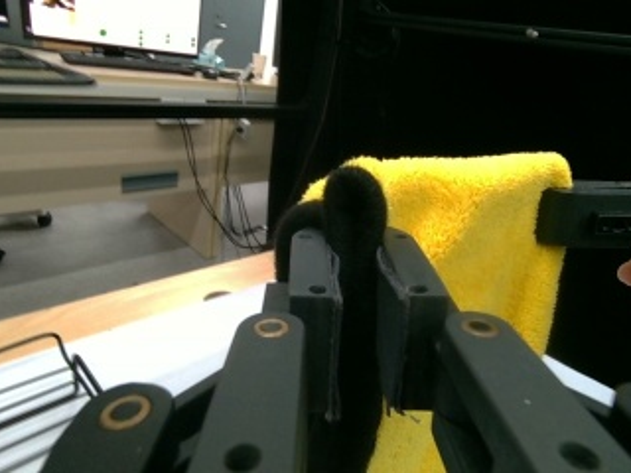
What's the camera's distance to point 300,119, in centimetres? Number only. 150
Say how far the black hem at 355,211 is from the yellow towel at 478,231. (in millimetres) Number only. 93
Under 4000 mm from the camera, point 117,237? Yes
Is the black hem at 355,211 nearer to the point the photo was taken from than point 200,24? Yes
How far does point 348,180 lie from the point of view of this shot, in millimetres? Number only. 83
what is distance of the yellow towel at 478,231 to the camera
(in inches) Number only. 6
